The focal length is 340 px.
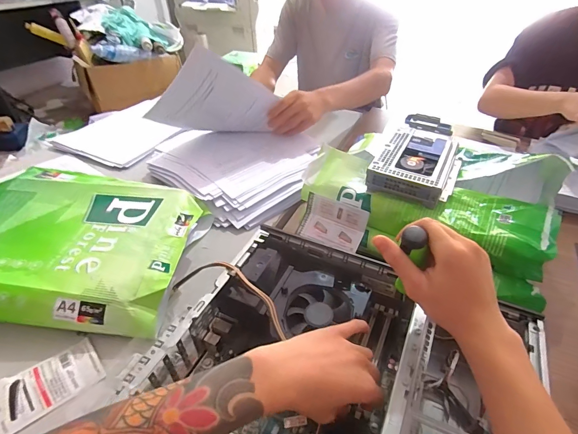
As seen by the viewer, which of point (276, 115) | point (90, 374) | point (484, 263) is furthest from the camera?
point (276, 115)

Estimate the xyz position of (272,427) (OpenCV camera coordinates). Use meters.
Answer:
(-0.016, 0.231, 0.373)

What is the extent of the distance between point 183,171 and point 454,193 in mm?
538

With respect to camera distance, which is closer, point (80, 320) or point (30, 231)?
point (80, 320)

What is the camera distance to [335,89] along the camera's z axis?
0.834m

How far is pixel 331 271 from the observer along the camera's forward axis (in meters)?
0.457

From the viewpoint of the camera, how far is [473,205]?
49.8 cm

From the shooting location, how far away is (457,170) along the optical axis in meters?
0.565

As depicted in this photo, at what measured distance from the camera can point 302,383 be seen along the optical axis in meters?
0.287

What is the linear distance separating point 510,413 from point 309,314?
0.219m

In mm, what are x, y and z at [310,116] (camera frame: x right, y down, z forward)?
(52, -224, 783)

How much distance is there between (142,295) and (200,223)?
197 mm

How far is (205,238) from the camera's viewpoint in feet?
2.029

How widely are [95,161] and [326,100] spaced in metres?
0.546

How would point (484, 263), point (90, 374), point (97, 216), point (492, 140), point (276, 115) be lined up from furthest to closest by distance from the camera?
point (492, 140) → point (276, 115) → point (97, 216) → point (90, 374) → point (484, 263)

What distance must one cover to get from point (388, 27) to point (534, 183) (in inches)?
28.15

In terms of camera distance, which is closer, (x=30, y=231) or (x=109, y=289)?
(x=109, y=289)

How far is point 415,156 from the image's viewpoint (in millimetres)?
552

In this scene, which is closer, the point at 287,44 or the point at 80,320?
the point at 80,320

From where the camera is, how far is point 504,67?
0.948m

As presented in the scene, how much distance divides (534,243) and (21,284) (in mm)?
663

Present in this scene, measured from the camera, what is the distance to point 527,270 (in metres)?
0.447

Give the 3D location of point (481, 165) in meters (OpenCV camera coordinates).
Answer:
(0.331, -0.088, 0.566)
